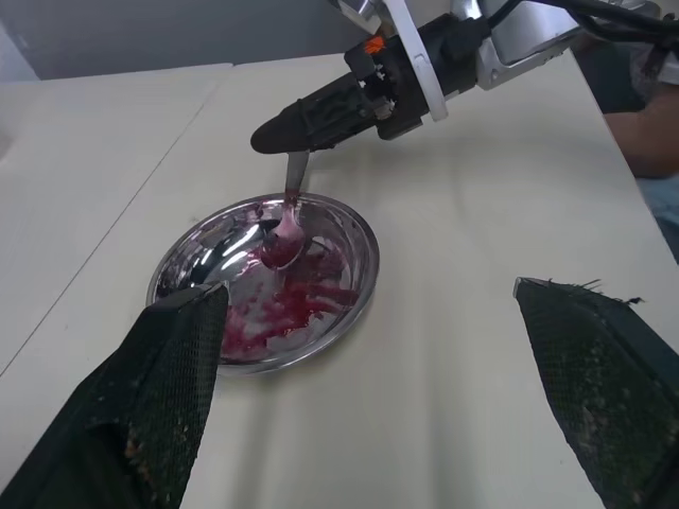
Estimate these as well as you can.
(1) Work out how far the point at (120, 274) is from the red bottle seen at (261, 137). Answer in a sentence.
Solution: I can't tell, because I don't see any red bottle.
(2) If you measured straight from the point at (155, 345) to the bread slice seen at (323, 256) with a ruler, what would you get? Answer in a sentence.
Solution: I can't find the bread slice in this picture.
(3) Which is nearer to the camera, would you say: the point at (251, 347) or the point at (259, 217)? Answer in a sentence.
Solution: Depth-wise, of the point at (251, 347) and the point at (259, 217), the nearer is the point at (251, 347).
(4) Compute the depth of the spoon in camera coordinates. Answer in a sentence.
Solution: Looking through the camera, the spoon is about 28.1cm away.
(5) Please tell me whether the point at (158, 141) or the point at (46, 361) is farther from the camera. Answer in a sentence.
Solution: Of the point at (158, 141) and the point at (46, 361), the one sitting further away is the point at (158, 141).
